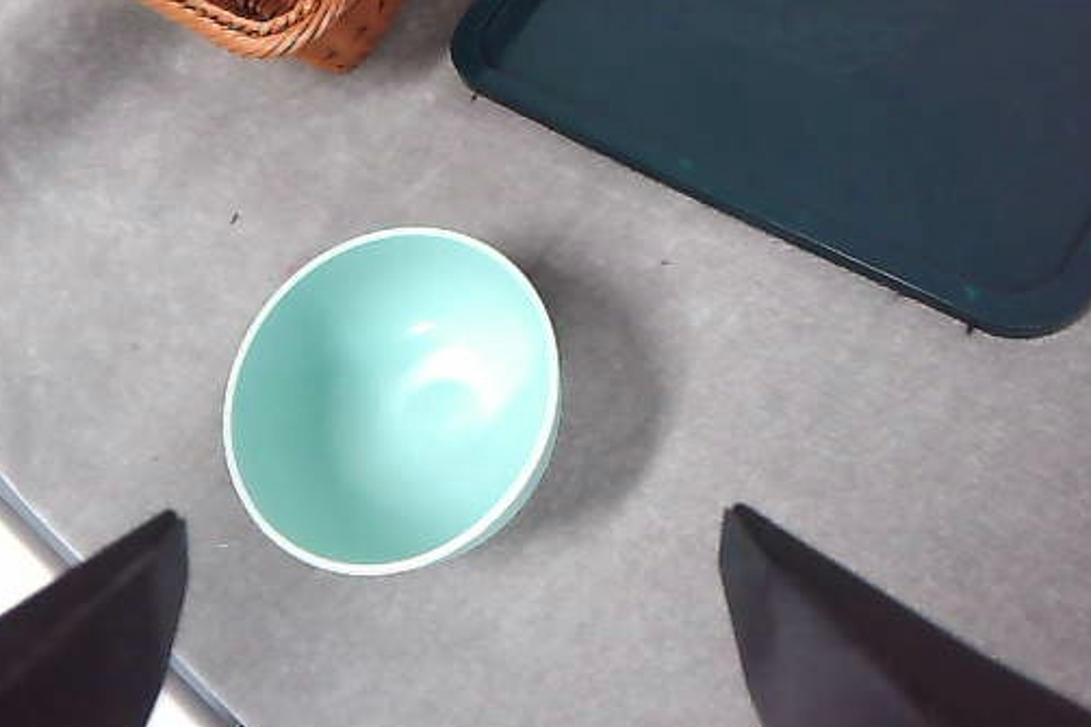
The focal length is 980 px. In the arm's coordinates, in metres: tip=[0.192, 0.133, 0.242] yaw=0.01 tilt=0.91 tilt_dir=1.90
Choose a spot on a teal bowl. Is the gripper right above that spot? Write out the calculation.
Teal bowl: pixel (395, 398)
Going straight down, the gripper lands at: (711, 707)
Gap right in the picture: about -0.106 m
Gap up in the picture: about 0.112 m
Picture right, in the arm's axes = (cos(yaw), sin(yaw)) = (cos(0.01), sin(0.01)) = (1.000, 0.010)
Picture up, in the arm's axes = (-sin(yaw), cos(yaw)) = (-0.010, 1.000)
Move = gap right * picture right + gap up * picture up = -0.106 * (1.000, 0.010) + 0.112 * (-0.010, 1.000) = (-0.107, 0.111) m
Target = tip + move = (0.192, 0.133) + (-0.107, 0.111) = (0.085, 0.244) m
Distance to move = sqrt((-0.107)^2 + 0.111^2) = 0.154 m
Lined up (within 0.02 m)? 0.154 >= 0.02, so no
